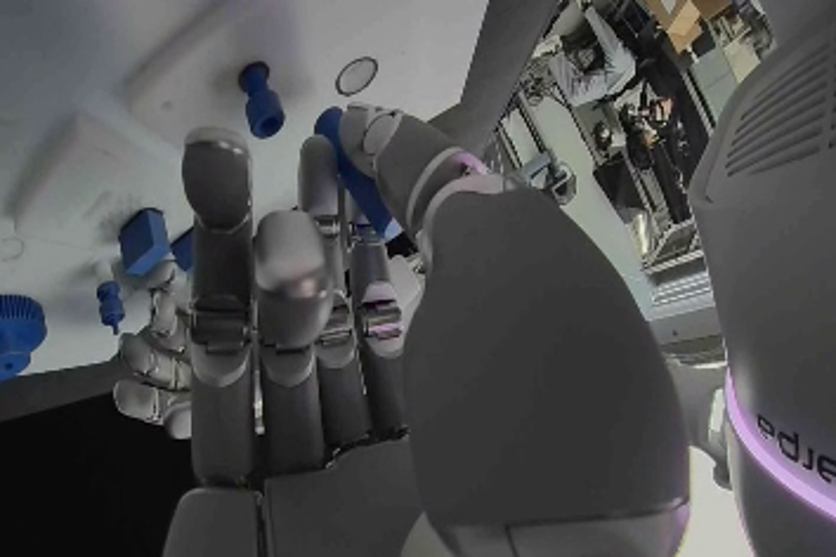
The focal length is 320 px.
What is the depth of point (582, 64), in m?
2.008
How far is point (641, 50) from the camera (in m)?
1.928
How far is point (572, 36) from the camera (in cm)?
203.7
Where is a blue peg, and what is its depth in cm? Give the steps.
Position in the image: (263, 102)
Opposite edges: (252, 65), (270, 136)
Size in the image = √((270 - 252)² + (136 - 65)²) = 73 px
True size ≈ 2.2 cm
Distance from the camera = focal length · true size / size in the image = 320 · 2.2 / 73 = 9.6 cm
